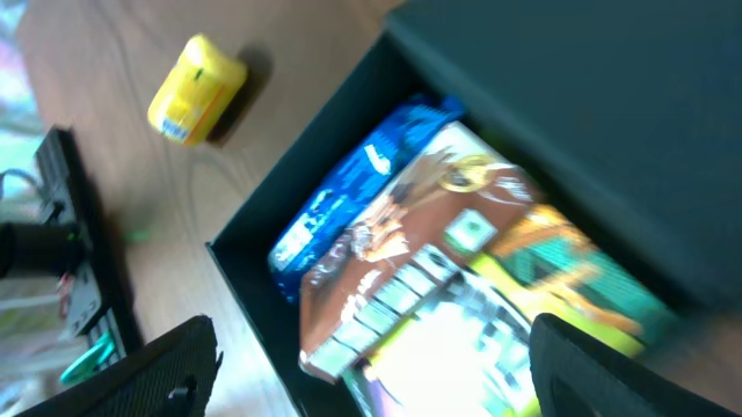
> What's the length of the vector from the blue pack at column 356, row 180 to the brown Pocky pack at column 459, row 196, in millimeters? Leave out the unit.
82
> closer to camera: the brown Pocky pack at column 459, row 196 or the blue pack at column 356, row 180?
brown Pocky pack
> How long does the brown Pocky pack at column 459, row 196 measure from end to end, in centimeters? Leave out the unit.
15.3
